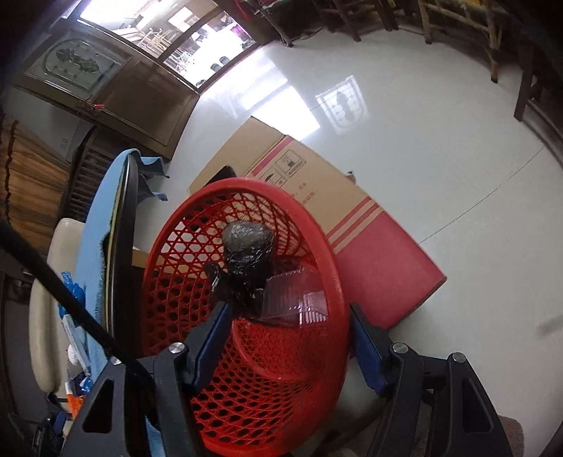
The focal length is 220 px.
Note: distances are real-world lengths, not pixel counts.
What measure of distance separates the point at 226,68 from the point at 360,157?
7.509 feet

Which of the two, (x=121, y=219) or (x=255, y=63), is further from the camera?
(x=255, y=63)

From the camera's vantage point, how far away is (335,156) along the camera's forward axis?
76.8 centimetres

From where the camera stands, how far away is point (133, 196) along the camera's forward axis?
24.9cm

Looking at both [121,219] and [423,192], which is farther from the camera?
[423,192]

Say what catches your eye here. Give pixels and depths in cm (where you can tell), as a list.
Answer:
- flattened cardboard box [352, 218]: 26.5 cm
- black bag [248, 262]
- clear plastic cup [295, 297]
- red basket [175, 333]

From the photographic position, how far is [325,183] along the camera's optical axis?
29.7 cm

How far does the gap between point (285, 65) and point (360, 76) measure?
70.8 centimetres

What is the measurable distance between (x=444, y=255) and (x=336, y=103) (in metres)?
0.835

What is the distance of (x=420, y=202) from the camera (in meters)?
0.570

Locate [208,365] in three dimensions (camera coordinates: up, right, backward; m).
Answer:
(-0.047, -0.031, -0.074)

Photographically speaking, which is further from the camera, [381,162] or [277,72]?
[277,72]

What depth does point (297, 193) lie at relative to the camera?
12.44 inches

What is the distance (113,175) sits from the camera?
40.8 cm

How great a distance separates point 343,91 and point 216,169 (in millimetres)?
871

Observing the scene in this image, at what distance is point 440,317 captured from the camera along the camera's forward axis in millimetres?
358

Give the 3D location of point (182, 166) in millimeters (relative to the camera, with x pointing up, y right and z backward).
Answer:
(638, -806, -1481)

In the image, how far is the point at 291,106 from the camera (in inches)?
39.97
